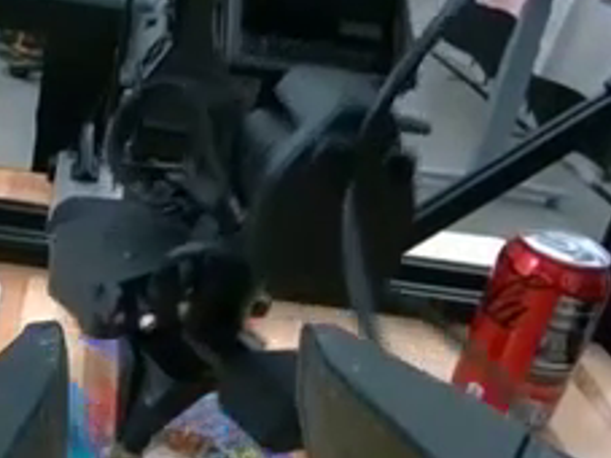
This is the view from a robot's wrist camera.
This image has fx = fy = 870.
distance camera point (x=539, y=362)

The range from the camera to point (x=539, y=362) is 22.6 in.

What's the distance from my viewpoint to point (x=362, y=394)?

Seen from the camera, point (x=362, y=394) lies at a depth of 3.5 in.

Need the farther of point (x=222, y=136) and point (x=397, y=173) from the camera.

When point (x=222, y=136) and point (x=397, y=173) are compared by camera distance, the farther is point (x=222, y=136).

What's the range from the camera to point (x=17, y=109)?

Point (x=17, y=109) sits 127.5 in from the camera.

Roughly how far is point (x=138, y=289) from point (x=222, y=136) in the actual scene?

Going straight from point (x=138, y=289) to point (x=222, y=136) covers 3.2 in.

